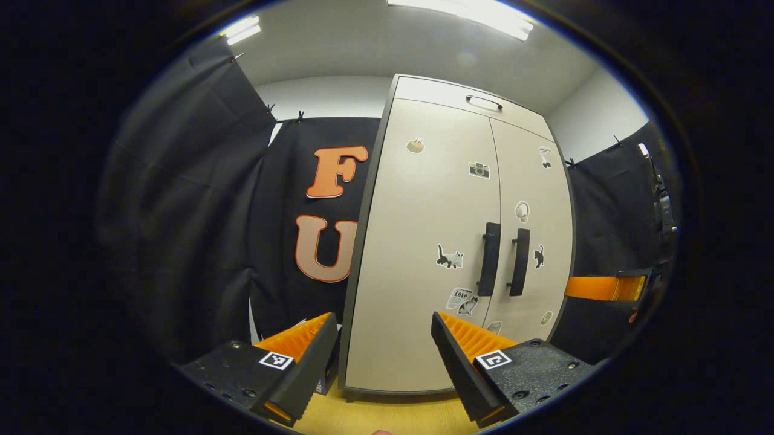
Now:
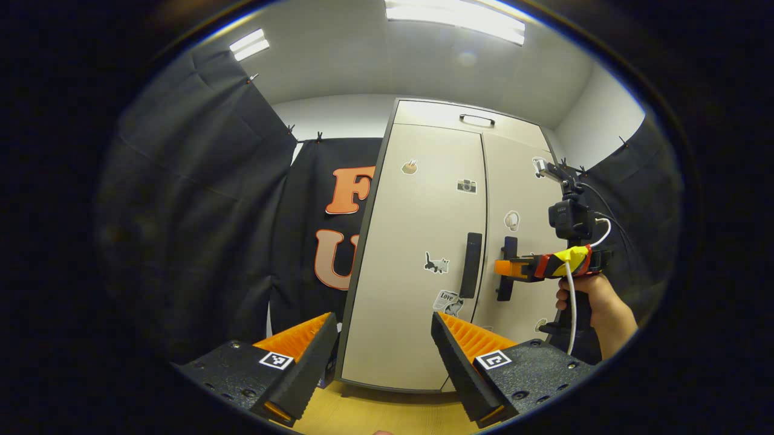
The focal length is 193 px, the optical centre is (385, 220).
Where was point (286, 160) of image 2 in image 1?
[264, 141]
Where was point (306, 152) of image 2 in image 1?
[285, 132]
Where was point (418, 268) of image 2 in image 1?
[429, 263]
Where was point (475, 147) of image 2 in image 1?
[484, 129]
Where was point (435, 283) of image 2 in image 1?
[449, 280]
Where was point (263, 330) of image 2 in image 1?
[247, 329]
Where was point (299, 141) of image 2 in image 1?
[278, 121]
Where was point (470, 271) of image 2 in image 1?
[490, 266]
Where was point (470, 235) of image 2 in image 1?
[489, 226]
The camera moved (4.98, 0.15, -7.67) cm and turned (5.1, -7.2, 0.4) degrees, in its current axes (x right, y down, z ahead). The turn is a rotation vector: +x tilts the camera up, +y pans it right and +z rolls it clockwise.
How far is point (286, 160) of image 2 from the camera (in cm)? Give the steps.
Match in image 1: (264, 141)
Lens distortion: too large to triangulate
Depth ~ 109.2 cm
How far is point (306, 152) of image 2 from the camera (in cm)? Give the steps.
Match in image 1: (285, 132)
Lens distortion: too large to triangulate
Depth ~ 115.4 cm
